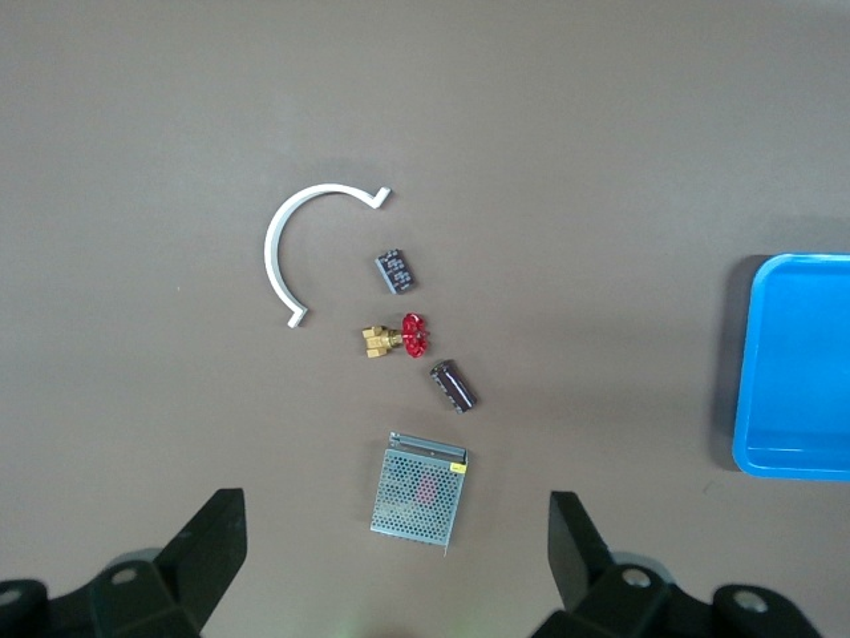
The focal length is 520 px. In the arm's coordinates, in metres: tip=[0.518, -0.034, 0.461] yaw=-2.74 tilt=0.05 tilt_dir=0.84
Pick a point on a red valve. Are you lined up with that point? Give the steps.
Red valve: pixel (415, 332)
Where the gripper would land: (439, 333)
Error right in the picture: about -0.027 m
Error up in the picture: about 0.006 m
Picture right, in the arm's axes = (cos(yaw), sin(yaw)) = (cos(-2.74), sin(-2.74)) = (-0.920, -0.391)
Picture up, in the arm's axes = (-sin(yaw), cos(yaw)) = (0.391, -0.920)
Move = error right * picture right + error up * picture up = -0.027 * (-0.920, -0.391) + 0.006 * (0.391, -0.920) = (0.027, 0.005) m
New position = tip + move = (0.518, -0.034) + (0.027, 0.005) = (0.545, -0.029) m
Length of the move = sqrt(0.027^2 + 0.005^2) = 0.027 m
Lined up (within 0.02 m)? 0.027 >= 0.02, so no
